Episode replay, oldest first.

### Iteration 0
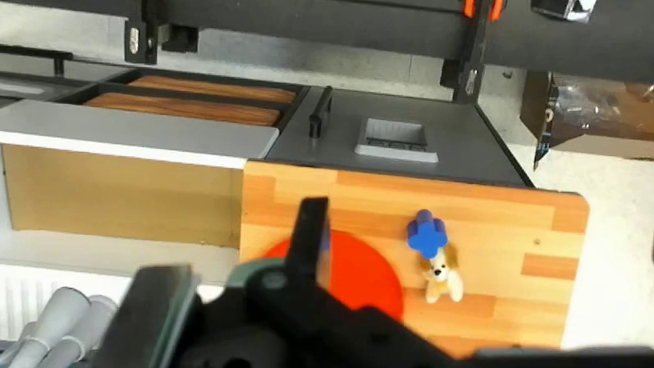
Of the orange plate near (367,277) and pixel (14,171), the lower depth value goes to the orange plate near (367,277).

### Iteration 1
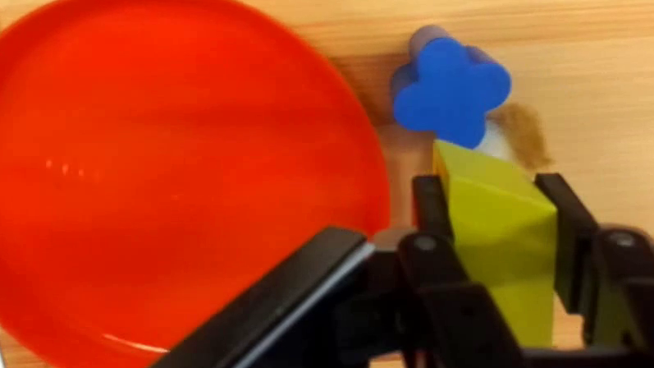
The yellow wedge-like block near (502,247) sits 5.8 in from the camera.
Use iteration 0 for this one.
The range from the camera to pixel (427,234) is 25.5 in.
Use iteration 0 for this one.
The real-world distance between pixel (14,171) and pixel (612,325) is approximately 47.8 in.
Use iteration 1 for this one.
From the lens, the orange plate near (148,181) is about 10.7 in away.
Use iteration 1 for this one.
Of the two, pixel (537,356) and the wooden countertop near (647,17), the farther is the wooden countertop near (647,17).
